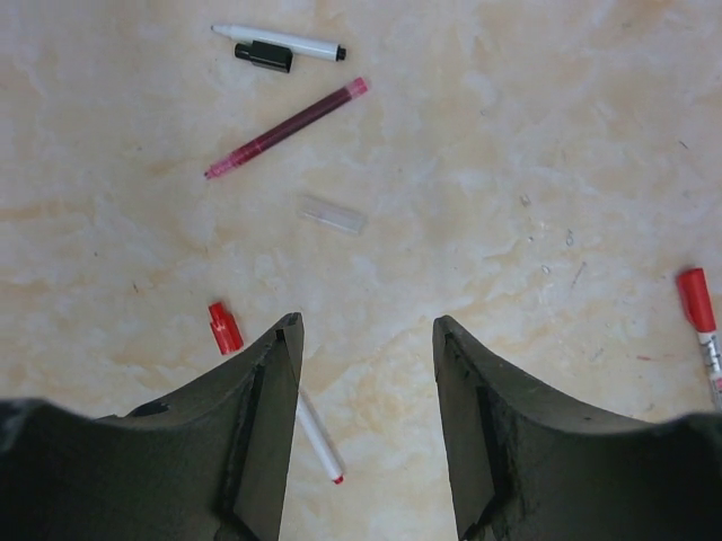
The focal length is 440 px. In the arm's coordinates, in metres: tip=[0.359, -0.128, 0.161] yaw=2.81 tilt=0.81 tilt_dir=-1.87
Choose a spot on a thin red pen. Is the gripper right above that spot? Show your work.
Thin red pen: pixel (357, 87)
Spot straight below the gripper: (381, 286)
Offset right in the picture ≈ -0.014 m
Offset up in the picture ≈ 0.125 m
Picture right, in the arm's axes = (cos(yaw), sin(yaw)) = (cos(2.81), sin(2.81)) = (-0.946, 0.326)
Picture up, in the arm's axes = (-sin(yaw), cos(yaw)) = (-0.326, -0.946)
Move = offset right · picture right + offset up · picture up = -0.014 · (-0.946, 0.326) + 0.125 · (-0.326, -0.946) = (-0.028, -0.123) m
Target = tip + move = (0.359, -0.128) + (-0.028, -0.123) = (0.331, -0.251) m
Length of the move = √((-0.028)² + (-0.123)²) = 0.126 m
Lined up (within 0.02 m)? 0.126 ≥ 0.02, so no
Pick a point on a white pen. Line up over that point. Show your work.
White pen: pixel (332, 51)
Spot straight below the gripper: (381, 286)
Offset right in the picture ≈ -0.029 m
Offset up in the picture ≈ 0.145 m
Picture right, in the arm's axes = (cos(yaw), sin(yaw)) = (cos(2.81), sin(2.81)) = (-0.946, 0.326)
Picture up, in the arm's axes = (-sin(yaw), cos(yaw)) = (-0.326, -0.946)
Move = offset right · picture right + offset up · picture up = -0.029 · (-0.946, 0.326) + 0.145 · (-0.326, -0.946) = (-0.020, -0.147) m
Target = tip + move = (0.359, -0.128) + (-0.020, -0.147) = (0.339, -0.275) m
Length of the move = √((-0.020)² + (-0.147)²) = 0.148 m
Lined up to begin with (within 0.02 m)? 0.148 ≥ 0.02, so no
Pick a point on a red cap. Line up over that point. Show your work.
Red cap: pixel (690, 282)
Spot straight below the gripper: (381, 286)
Offset right in the picture ≈ 0.198 m
Offset up in the picture ≈ 0.002 m
Picture right, in the arm's axes = (cos(yaw), sin(yaw)) = (cos(2.81), sin(2.81)) = (-0.946, 0.326)
Picture up, in the arm's axes = (-sin(yaw), cos(yaw)) = (-0.326, -0.946)
Move = offset right · picture right + offset up · picture up = 0.198 · (-0.946, 0.326) + 0.002 · (-0.326, -0.946) = (-0.188, 0.063) m
Target = tip + move = (0.359, -0.128) + (-0.188, 0.063) = (0.171, -0.065) m
Length of the move = √((-0.188)² + 0.063²) = 0.198 m
Lined up to begin with (within 0.02 m)? 0.198 ≥ 0.02, so no
